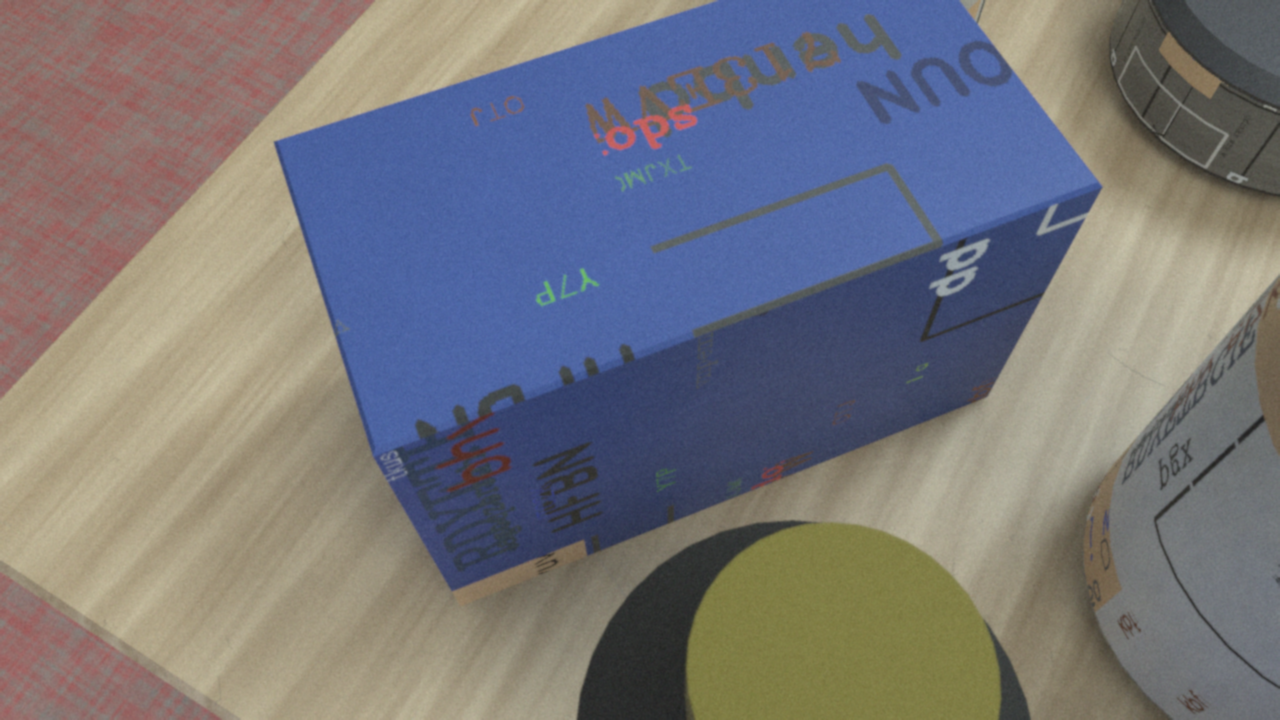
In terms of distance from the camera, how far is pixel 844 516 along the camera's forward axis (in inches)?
9.36

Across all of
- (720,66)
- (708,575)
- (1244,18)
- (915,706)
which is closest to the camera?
(915,706)

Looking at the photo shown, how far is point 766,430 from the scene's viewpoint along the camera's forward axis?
0.703ft

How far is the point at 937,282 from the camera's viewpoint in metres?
0.188

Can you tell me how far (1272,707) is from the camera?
0.605 feet

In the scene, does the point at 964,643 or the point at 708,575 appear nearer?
the point at 964,643

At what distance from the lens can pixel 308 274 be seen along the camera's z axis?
0.271 metres

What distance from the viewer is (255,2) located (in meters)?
1.254

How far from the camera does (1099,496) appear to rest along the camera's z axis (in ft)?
0.745

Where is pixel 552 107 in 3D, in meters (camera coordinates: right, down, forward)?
(-0.015, -0.044, 0.193)

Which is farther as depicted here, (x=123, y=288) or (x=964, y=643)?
(x=123, y=288)

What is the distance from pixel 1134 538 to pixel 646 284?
0.336 ft

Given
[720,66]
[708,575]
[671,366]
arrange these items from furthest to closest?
[720,66] → [671,366] → [708,575]

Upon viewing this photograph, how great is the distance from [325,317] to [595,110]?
0.105 meters

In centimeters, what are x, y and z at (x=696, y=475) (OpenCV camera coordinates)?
(1.1, 2.3, 22.0)

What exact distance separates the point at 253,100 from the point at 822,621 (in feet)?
3.924

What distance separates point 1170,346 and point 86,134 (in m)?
1.175

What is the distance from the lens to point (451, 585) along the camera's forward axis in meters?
0.218

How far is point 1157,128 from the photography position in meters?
0.277

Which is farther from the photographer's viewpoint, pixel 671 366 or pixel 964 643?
pixel 671 366

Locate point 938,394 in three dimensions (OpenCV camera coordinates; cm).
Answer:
(6.3, 0.7, 23.5)

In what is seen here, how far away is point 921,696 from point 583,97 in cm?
12.3

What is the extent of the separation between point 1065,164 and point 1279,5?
11.9 cm
